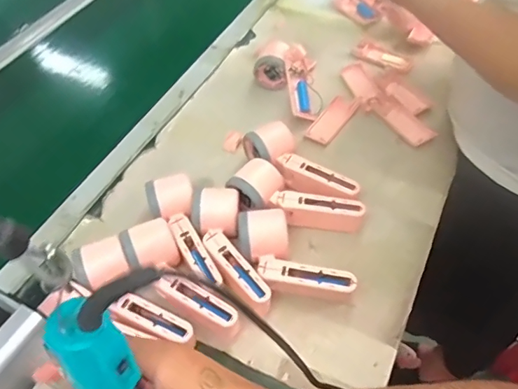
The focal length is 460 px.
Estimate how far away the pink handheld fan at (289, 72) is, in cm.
70.8
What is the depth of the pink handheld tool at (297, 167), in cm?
59.3
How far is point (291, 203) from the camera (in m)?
0.539
